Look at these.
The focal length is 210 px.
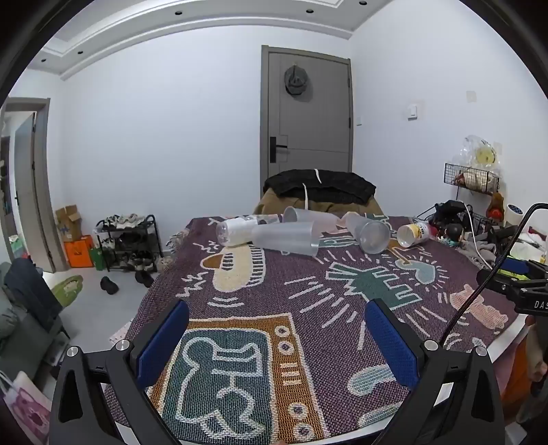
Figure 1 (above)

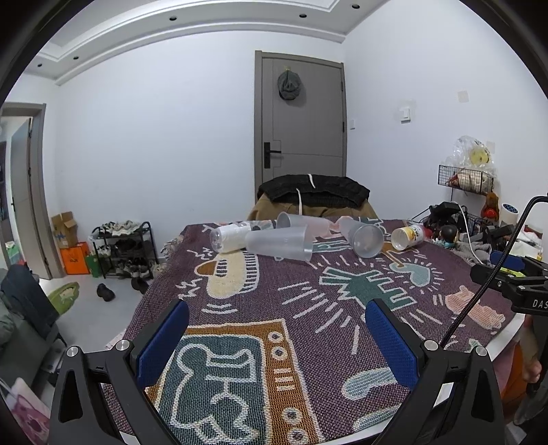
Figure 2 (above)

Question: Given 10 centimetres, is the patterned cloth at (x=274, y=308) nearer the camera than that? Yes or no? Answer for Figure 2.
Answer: No

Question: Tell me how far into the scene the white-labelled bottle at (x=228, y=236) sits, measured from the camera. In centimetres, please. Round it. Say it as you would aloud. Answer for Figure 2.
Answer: Fifty-one centimetres

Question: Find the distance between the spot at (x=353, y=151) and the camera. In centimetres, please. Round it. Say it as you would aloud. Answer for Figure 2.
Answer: One hundred seventy-four centimetres

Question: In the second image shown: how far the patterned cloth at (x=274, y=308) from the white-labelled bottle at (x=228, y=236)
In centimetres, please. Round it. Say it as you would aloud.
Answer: Twenty-four centimetres

